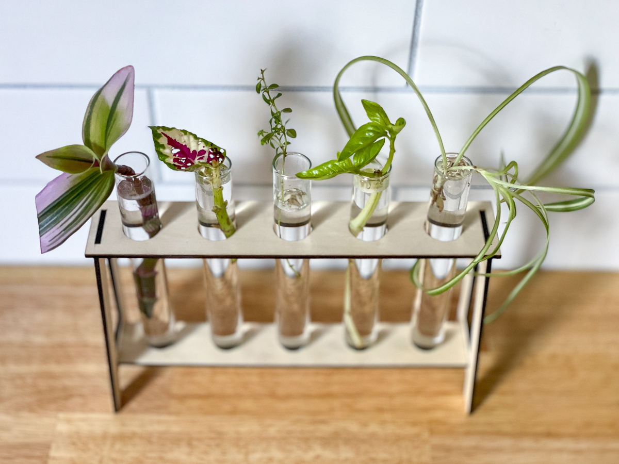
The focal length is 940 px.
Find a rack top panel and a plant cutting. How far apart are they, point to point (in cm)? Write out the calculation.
Rack top panel: at (271, 244), depth ≈ 61.2 cm
Plant cutting: at (99, 185), depth ≈ 57.3 cm
Difference across the image ≈ 10.9 cm
Depth difference = 61.2 - 57.3 = 3.9 cm
Total distance = sqrt(difference across the image^2 + depth difference^2) = sqrt(10.9^2 + 3.9^2) = 11.6 cm
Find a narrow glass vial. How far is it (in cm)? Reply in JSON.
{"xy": [440, 231], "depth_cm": 61.4}
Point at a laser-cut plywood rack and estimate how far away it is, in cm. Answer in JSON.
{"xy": [274, 247], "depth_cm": 61.0}
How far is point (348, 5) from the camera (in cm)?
61.1
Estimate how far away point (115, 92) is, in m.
0.563
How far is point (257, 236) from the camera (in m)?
0.618
